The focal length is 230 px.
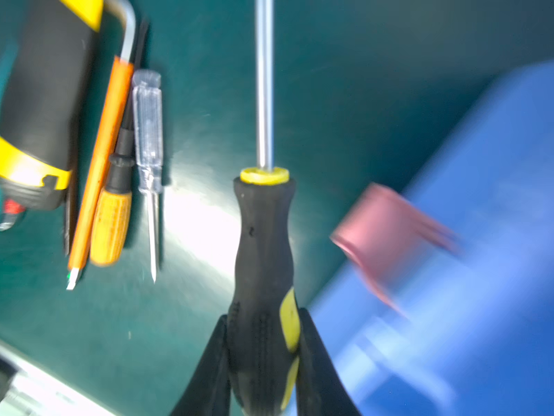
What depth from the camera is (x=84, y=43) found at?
0.12m

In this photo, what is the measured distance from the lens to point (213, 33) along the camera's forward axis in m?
0.14

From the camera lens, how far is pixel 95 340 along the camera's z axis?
21.0cm

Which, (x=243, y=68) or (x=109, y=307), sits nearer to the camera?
(x=243, y=68)

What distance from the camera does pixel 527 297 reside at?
0.633 ft

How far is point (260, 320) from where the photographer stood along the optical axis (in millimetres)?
69

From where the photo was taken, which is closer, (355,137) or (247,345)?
(247,345)

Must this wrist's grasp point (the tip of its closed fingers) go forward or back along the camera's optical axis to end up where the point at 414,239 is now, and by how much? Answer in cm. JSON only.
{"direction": "forward", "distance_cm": 3.3}

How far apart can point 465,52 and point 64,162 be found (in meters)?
0.26

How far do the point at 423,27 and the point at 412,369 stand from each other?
239 millimetres

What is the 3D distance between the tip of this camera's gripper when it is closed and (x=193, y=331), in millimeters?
141

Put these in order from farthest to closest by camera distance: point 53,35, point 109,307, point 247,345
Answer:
point 109,307 > point 53,35 > point 247,345

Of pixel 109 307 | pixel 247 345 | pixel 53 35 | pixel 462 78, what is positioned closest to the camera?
pixel 247 345

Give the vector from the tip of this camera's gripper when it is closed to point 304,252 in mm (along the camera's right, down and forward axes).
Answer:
(31, -15, 88)

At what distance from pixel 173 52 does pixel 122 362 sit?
26.0 centimetres

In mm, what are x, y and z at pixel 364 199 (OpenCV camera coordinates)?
(61, -6, 171)

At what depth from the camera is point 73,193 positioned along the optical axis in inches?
6.48

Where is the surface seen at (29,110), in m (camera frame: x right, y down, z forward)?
(-0.147, -0.054, 0.122)

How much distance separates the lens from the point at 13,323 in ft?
0.67

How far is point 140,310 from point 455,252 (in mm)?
228

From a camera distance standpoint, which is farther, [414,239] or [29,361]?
[29,361]

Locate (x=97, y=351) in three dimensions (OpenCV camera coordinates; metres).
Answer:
(-0.173, 0.129, 0.214)

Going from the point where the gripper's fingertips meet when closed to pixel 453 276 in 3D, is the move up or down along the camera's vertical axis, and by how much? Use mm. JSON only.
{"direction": "up", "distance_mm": 18}

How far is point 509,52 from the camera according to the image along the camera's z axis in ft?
0.48

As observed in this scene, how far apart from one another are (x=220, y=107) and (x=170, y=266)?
0.12m

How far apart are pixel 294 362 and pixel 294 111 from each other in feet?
0.43

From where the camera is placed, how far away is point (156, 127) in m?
0.15
